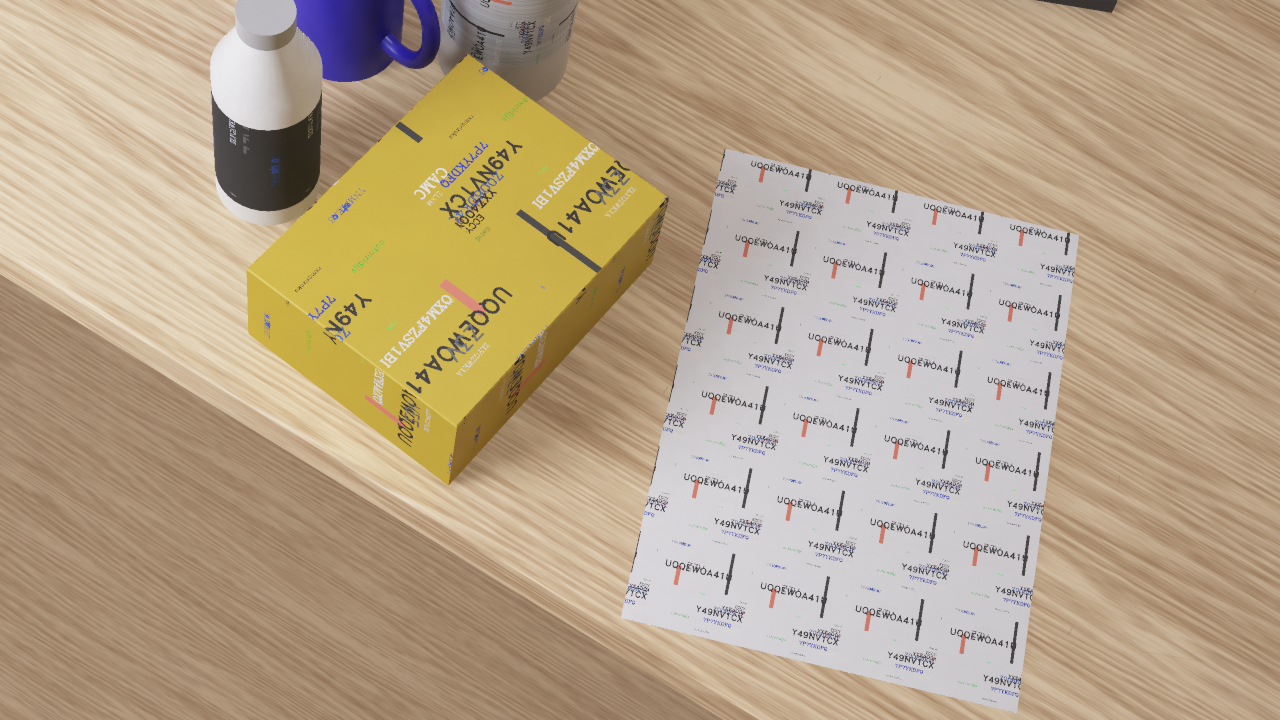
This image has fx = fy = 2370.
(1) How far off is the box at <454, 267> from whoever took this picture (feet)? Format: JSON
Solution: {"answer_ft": 4.0}
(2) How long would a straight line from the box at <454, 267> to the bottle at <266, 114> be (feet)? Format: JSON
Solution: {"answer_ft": 0.4}
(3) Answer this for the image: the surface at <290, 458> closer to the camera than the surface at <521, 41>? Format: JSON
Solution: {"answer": false}
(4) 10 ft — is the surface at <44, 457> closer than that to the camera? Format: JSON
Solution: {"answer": true}
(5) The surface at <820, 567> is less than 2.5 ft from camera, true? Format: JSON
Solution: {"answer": false}
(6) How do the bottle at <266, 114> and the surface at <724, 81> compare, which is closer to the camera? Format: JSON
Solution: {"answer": "bottle at <266, 114>"}
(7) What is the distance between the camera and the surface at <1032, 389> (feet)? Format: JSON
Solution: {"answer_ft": 4.3}
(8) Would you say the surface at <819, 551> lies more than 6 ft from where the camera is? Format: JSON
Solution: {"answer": false}
